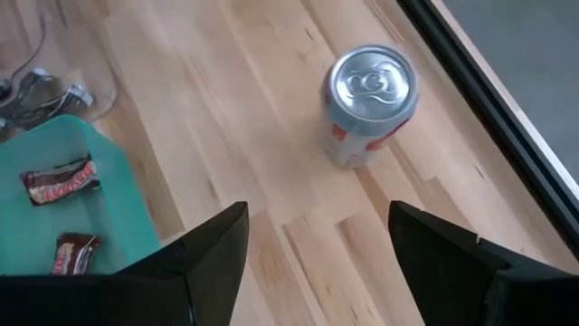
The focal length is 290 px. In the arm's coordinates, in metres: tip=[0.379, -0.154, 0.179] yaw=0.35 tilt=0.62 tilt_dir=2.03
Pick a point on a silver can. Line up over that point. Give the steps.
Silver can: at (371, 103)
Spot straight below the gripper: (320, 229)
Offset right in the picture ≈ 0.032 m
Offset up in the picture ≈ 0.072 m
Picture right, in the arm's axes = (cos(yaw), sin(yaw)) = (cos(0.35), sin(0.35)) = (0.939, 0.343)
Picture up, in the arm's axes = (-sin(yaw), cos(yaw)) = (-0.343, 0.939)
Move = offset right × picture right + offset up × picture up = 0.032 × (0.939, 0.343) + 0.072 × (-0.343, 0.939) = (0.005, 0.079) m
Goal = tip + move = (0.379, -0.154) + (0.005, 0.079) = (0.384, -0.075) m
Length of the move = √(0.005² + 0.079²) = 0.079 m
Lined up before the move (within 0.02 m)? 0.079 ≥ 0.02, so no
